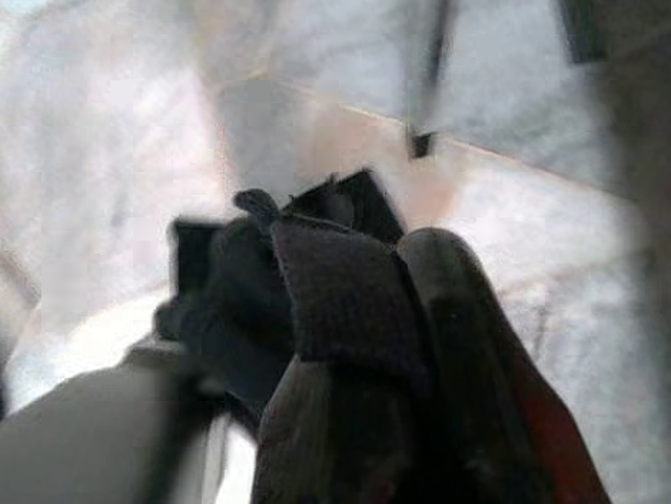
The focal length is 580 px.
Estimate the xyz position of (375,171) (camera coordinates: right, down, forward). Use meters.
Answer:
(0.043, -0.089, 0.648)

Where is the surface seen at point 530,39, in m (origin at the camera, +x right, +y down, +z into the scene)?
(0.220, -0.241, 0.680)

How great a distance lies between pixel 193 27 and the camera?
0.633 meters

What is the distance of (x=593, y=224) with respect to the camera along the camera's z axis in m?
0.683

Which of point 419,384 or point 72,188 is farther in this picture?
point 72,188

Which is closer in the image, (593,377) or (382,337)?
(382,337)

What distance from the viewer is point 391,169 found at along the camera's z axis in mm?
650

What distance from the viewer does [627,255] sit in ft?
2.257

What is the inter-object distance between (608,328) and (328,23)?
47.0 centimetres

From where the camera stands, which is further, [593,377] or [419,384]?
[593,377]

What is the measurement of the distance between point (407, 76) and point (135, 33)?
0.976 ft

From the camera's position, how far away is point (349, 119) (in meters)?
0.647

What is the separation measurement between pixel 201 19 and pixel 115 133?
154 millimetres

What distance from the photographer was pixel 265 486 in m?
0.059

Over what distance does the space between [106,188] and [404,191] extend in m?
0.322

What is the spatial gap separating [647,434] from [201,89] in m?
0.645

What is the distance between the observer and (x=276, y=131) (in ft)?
2.095

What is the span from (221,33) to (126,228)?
233mm

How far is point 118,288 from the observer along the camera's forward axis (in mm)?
616

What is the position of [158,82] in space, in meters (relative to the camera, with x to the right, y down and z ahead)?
(-0.191, -0.182, 0.628)

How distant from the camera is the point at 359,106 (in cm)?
64.9
